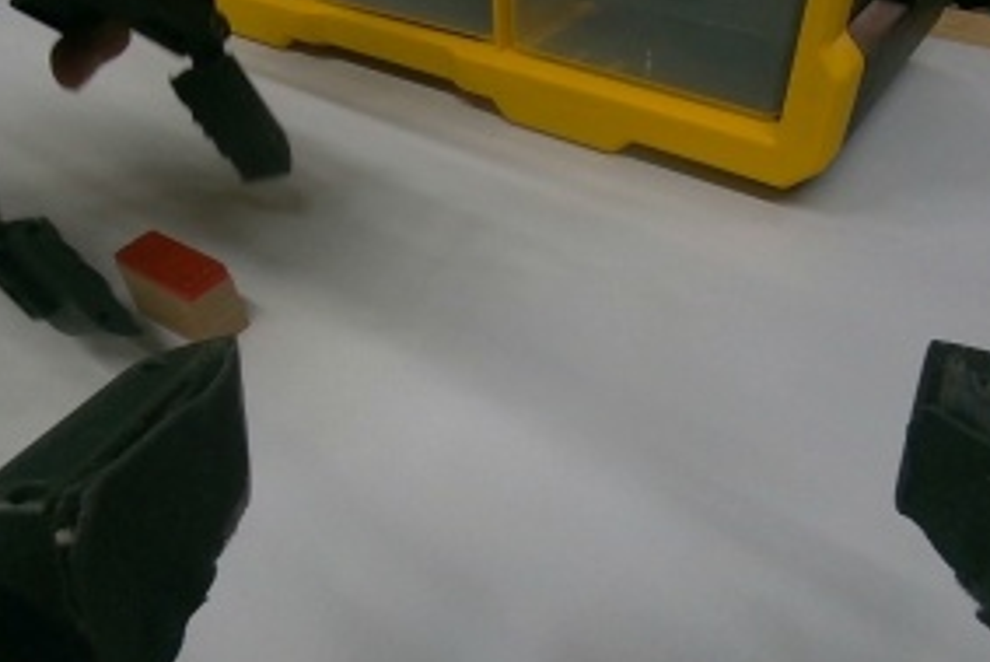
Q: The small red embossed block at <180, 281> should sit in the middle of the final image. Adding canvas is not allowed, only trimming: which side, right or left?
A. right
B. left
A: A
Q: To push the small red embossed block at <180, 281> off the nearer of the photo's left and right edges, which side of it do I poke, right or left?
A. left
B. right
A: B
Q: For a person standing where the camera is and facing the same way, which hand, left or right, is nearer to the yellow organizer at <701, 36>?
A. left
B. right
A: B
